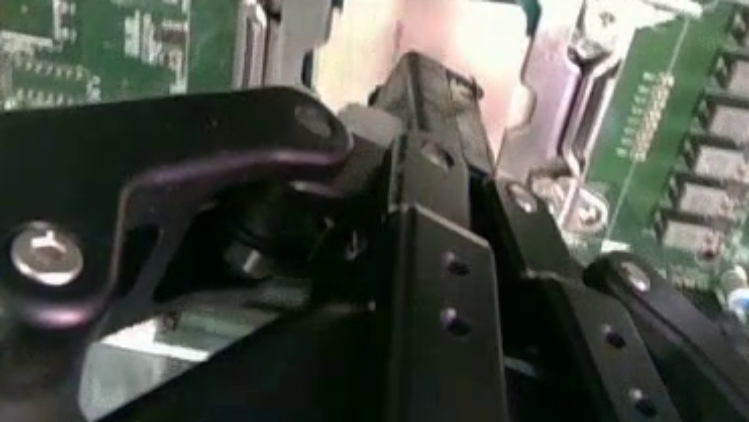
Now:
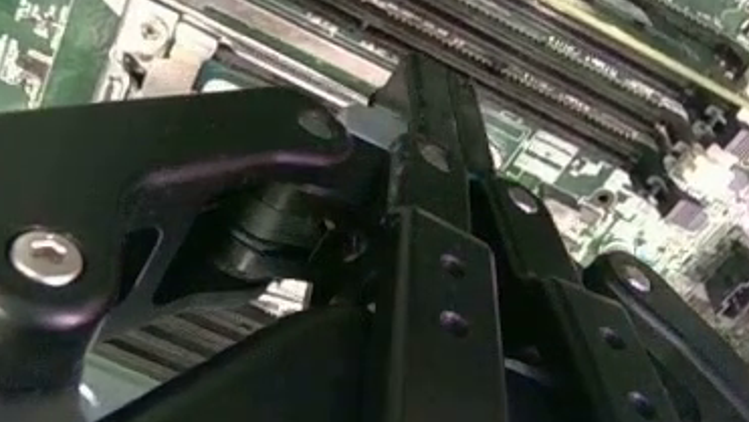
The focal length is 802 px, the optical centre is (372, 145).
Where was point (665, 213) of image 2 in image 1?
out of view
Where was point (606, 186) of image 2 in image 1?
out of view
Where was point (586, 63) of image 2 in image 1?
out of view
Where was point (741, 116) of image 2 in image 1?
out of view
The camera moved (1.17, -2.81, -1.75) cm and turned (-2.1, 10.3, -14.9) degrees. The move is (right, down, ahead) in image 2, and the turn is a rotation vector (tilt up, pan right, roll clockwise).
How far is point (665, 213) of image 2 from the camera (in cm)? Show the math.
Match in image 1: out of view, so can't triangulate
Depth by eye ≈ 17.8 cm
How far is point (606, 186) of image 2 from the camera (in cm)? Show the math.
Match in image 1: out of view, so can't triangulate
Depth by eye ≈ 19.8 cm
